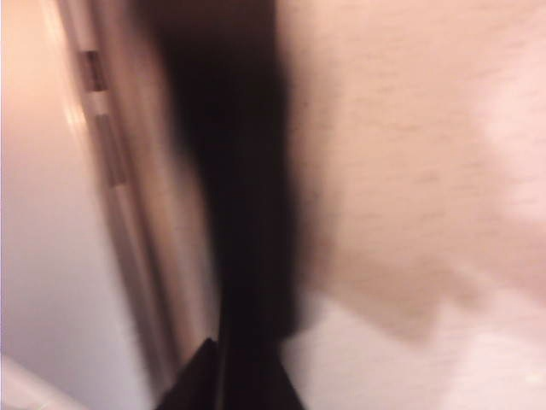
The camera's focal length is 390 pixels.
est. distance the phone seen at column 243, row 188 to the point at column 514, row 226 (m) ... 0.068
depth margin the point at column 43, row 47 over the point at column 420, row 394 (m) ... 0.030
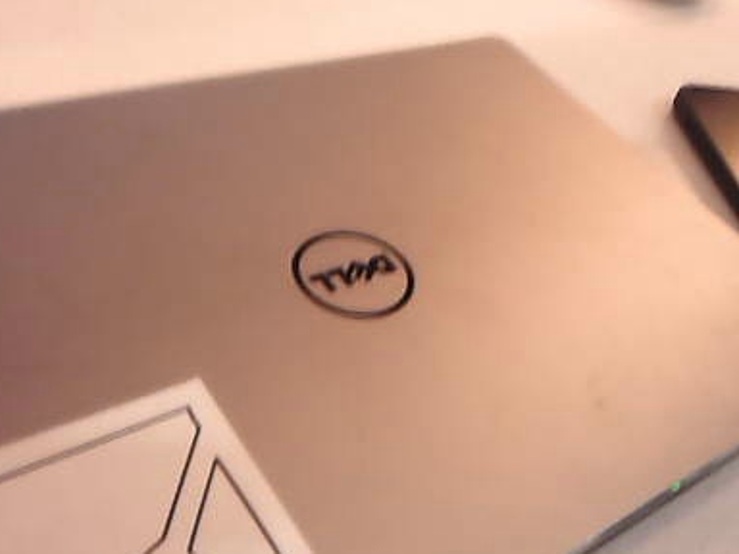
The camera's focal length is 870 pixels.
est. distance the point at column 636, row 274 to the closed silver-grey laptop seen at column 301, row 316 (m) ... 0.129
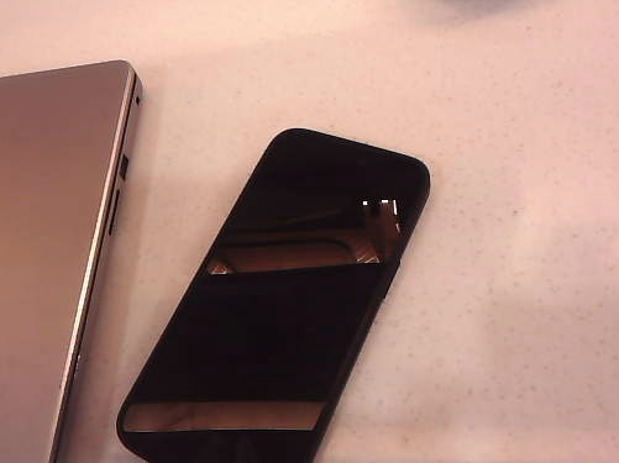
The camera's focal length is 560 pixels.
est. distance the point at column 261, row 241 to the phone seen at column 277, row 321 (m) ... 0.039
